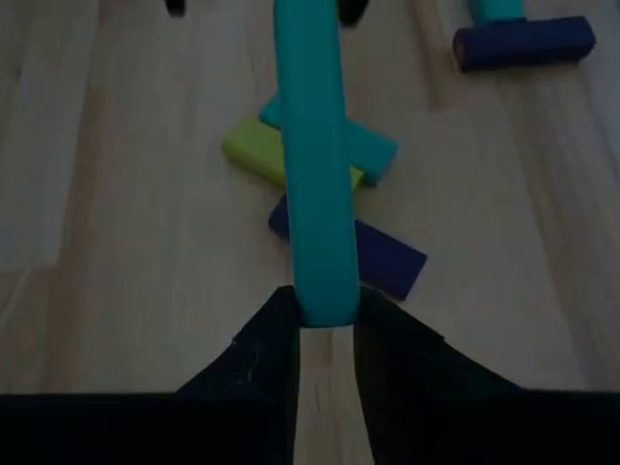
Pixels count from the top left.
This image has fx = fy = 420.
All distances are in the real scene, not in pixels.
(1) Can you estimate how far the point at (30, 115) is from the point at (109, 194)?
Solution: roughly 0.085 meters
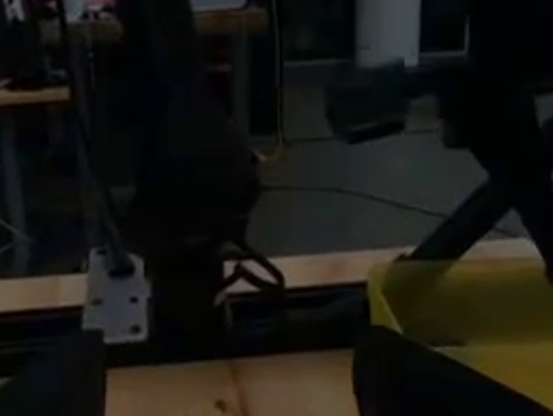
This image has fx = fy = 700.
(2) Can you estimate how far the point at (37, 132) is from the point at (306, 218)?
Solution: roughly 1.228 meters
